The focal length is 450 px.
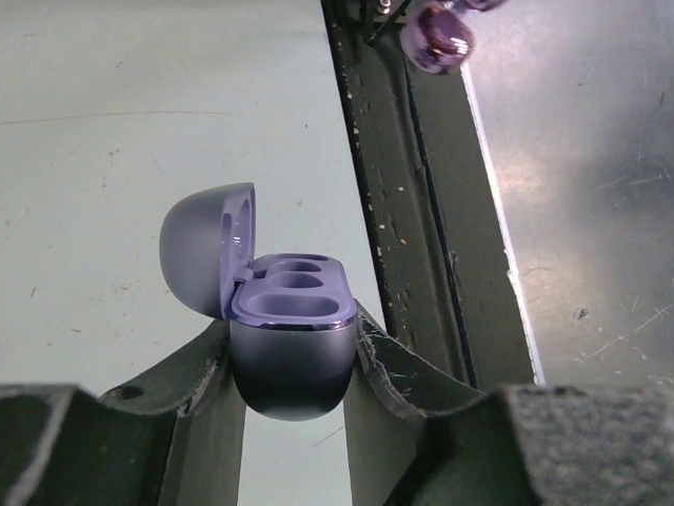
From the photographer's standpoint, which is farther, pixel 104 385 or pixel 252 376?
pixel 104 385

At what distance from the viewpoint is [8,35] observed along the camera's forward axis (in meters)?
0.305

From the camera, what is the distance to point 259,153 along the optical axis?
351 mm

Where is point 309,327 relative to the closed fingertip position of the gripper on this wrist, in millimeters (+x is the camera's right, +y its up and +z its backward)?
(7, 5, 62)

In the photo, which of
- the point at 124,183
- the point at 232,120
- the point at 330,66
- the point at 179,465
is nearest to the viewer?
the point at 179,465

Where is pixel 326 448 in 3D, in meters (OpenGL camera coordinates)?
(-0.008, -0.140, -0.324)

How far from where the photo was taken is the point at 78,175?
30.3cm

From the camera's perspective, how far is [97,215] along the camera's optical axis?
0.991ft

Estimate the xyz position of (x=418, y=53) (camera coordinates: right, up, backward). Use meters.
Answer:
(0.020, 0.050, -0.115)

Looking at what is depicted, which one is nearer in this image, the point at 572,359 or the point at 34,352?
the point at 34,352

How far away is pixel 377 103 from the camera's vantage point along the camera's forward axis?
0.393 m

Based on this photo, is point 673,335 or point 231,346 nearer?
point 231,346

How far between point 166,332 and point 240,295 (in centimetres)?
23.1

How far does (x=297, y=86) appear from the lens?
0.374m

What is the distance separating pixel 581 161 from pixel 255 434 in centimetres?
39.2

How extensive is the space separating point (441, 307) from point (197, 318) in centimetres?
19.2

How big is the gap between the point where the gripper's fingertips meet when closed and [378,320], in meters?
0.215

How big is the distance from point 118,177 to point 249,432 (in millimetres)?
202

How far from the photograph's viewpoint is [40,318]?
27.8 centimetres

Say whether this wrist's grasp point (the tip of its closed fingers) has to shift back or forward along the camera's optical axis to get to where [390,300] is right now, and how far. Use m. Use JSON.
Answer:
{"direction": "forward", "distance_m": 0.214}

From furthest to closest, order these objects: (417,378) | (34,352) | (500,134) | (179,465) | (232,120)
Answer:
(500,134) > (232,120) > (34,352) > (417,378) > (179,465)

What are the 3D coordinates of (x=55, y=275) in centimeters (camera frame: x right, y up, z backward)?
(-18.7, -1.5, -28.6)

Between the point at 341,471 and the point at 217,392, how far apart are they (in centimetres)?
27.3

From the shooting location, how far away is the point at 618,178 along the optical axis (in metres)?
0.468

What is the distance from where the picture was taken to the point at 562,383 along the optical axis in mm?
398

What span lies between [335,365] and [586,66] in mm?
519

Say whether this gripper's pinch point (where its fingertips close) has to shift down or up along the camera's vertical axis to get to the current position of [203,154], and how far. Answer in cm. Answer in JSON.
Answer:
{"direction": "up", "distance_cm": 9.4}
